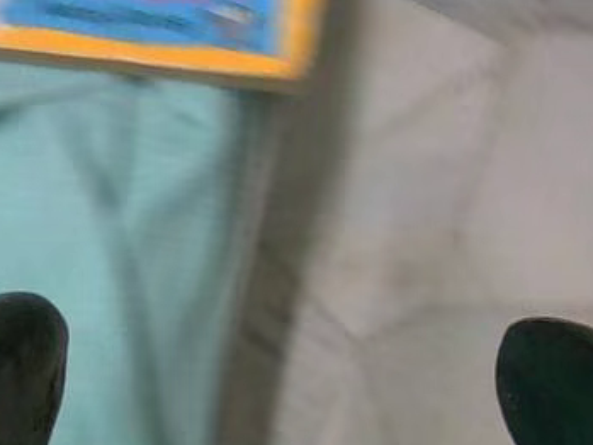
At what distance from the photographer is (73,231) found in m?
0.23

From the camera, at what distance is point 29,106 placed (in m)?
0.24

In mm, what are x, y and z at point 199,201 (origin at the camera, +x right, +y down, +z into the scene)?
(-35, -7, 246)

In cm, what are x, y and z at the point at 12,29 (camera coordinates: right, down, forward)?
(-10.2, -6.9, 24.7)

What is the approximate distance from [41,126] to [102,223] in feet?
0.14

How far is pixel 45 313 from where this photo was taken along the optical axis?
94 mm

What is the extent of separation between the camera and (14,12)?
25.0cm

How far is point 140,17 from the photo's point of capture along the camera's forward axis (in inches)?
9.96

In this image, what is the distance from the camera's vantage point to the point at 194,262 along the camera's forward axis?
0.807 feet

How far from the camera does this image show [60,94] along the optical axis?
24.4 centimetres

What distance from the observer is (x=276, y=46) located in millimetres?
254

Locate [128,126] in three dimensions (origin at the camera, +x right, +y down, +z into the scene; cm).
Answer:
(-5.9, -3.4, 24.4)

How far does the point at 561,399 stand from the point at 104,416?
170 mm

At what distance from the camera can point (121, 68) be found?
247 mm
